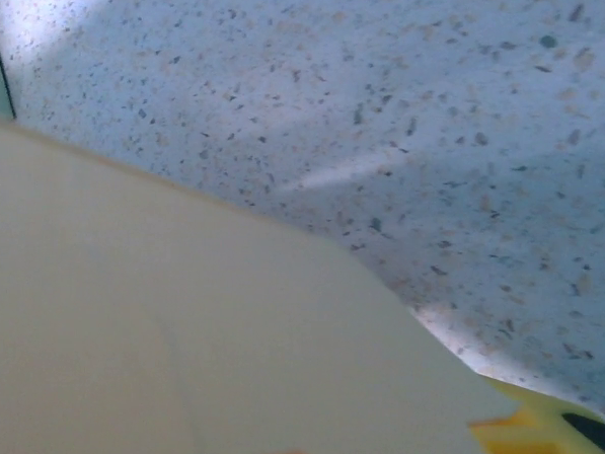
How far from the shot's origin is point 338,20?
114mm

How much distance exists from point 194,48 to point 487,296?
0.13 m

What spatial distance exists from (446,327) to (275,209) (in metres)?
0.06

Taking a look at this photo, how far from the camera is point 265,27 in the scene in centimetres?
12.8

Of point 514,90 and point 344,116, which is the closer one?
point 514,90

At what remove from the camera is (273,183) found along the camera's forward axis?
13.2cm

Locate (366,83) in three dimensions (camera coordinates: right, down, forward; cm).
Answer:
(1.8, -4.0, 11.1)

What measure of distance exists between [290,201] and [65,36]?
0.15 meters

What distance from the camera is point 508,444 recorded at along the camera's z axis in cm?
5.7

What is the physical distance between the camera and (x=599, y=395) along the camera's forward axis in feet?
0.29

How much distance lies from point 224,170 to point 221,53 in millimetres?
41

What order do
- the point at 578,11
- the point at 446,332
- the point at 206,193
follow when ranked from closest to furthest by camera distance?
the point at 578,11, the point at 446,332, the point at 206,193

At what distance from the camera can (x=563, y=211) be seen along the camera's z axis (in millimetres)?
89

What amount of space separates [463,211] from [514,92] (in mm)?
30

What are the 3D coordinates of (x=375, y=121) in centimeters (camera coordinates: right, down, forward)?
(2.0, -3.0, 11.1)

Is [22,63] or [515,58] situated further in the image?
[22,63]

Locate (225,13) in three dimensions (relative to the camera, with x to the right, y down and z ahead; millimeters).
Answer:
(-27, -74, 136)

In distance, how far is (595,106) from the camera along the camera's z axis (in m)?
0.08

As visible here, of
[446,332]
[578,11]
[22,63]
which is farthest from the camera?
[22,63]

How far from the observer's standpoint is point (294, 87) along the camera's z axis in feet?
0.41

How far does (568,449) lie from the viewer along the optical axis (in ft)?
0.18
